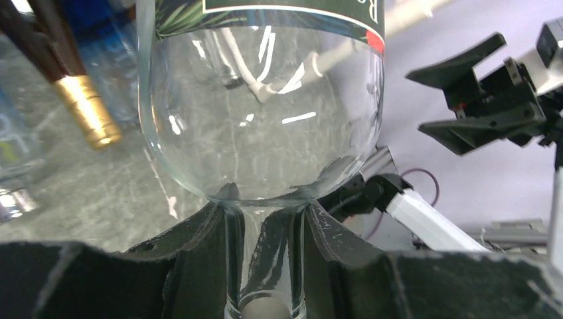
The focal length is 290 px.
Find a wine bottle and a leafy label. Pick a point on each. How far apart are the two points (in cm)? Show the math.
Wine bottle: pixel (48, 46), depth: about 23.1 cm
Leafy label: pixel (350, 18), depth: about 7.8 cm
Offset across the image: about 21.6 cm
Depth offset = 23.1 - 7.8 = 15.3 cm
Total distance = sqrt(offset across the image^2 + depth offset^2) = sqrt(21.6^2 + 15.3^2) = 26.5 cm
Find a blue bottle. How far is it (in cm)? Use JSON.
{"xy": [100, 22], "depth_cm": 35.9}
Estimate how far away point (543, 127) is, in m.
0.386
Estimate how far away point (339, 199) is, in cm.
62.2
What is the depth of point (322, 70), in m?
0.079
